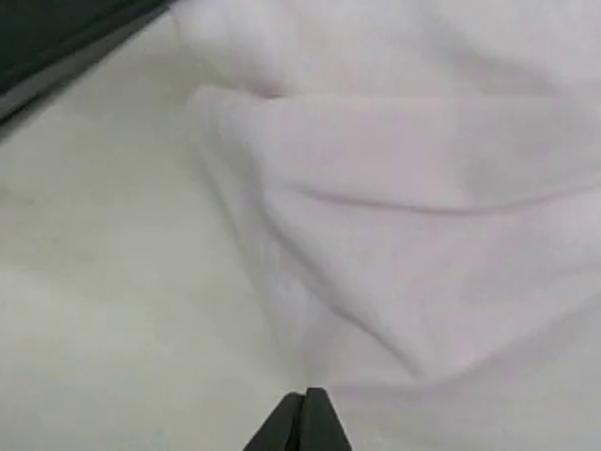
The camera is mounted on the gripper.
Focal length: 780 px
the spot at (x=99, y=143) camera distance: 0.27 m
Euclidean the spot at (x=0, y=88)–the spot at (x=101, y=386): 0.13 m
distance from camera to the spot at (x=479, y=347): 0.21 m
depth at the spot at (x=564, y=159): 0.21 m
